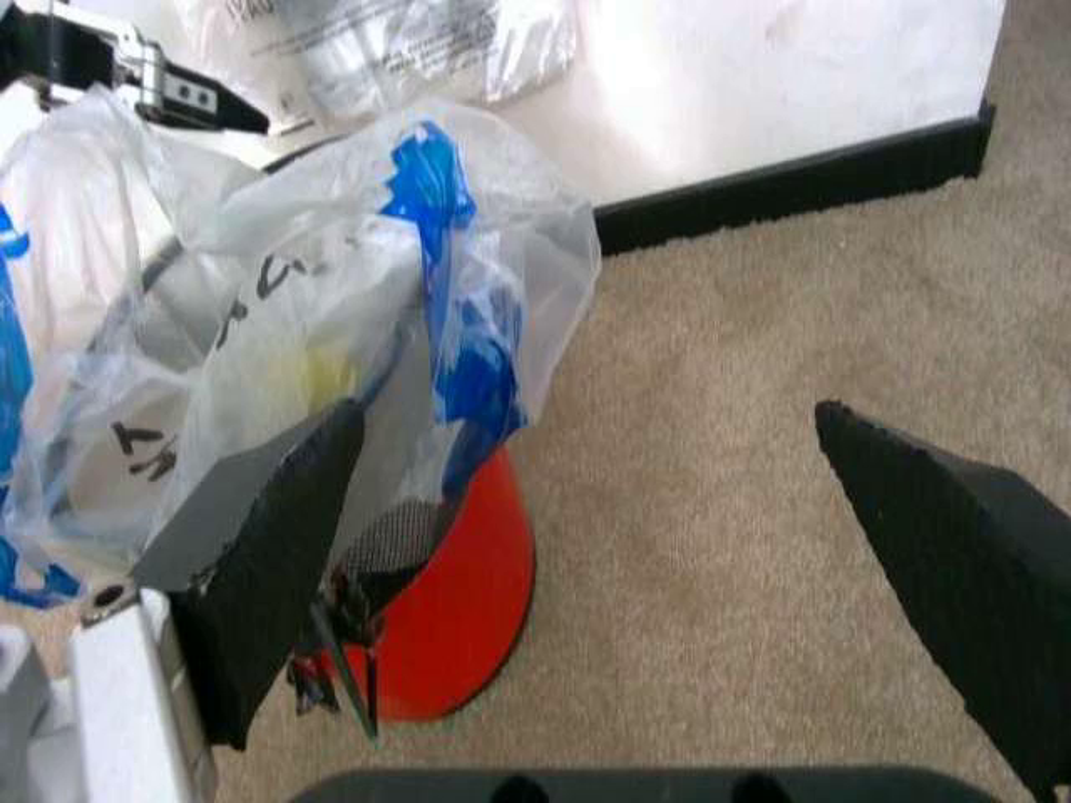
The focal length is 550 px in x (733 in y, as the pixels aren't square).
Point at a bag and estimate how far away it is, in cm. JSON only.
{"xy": [310, 59], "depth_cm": 45.3}
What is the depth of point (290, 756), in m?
0.45
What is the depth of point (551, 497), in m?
0.50
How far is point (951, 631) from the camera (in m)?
0.08
